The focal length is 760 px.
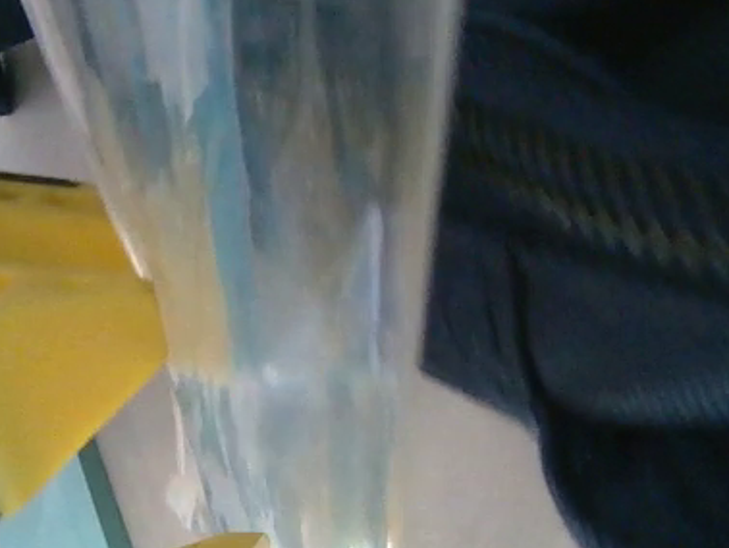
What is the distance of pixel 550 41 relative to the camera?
110 millimetres

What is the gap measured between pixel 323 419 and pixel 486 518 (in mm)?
37

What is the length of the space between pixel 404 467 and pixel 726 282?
0.07 m

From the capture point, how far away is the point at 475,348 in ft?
0.39

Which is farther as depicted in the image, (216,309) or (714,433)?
(216,309)

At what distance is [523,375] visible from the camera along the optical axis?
0.11m

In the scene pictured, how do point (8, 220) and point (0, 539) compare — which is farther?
point (0, 539)

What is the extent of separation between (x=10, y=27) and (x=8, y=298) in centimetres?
12.9

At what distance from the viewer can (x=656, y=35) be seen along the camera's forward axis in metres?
0.10

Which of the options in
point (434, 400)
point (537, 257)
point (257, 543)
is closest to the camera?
point (257, 543)

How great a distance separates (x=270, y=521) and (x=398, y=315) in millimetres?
55

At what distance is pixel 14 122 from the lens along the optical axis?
0.26 meters

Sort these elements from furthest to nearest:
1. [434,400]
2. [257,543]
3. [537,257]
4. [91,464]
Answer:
[91,464]
[434,400]
[537,257]
[257,543]

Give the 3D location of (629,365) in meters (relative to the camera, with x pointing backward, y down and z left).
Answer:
(-0.096, 0.012, -0.035)

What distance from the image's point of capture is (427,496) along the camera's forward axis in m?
0.14

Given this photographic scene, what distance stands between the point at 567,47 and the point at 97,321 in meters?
0.09

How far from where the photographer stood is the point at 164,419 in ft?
0.67

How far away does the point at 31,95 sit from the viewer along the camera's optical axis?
0.801 feet

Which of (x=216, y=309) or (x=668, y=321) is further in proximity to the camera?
(x=216, y=309)

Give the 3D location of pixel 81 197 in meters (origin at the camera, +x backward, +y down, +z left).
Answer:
(-0.173, -0.017, 0.062)

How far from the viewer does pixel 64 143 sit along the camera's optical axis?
0.23 m

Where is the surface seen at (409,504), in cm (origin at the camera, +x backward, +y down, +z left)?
(-14.1, 4.3, -0.9)

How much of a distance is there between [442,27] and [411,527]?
0.09 m
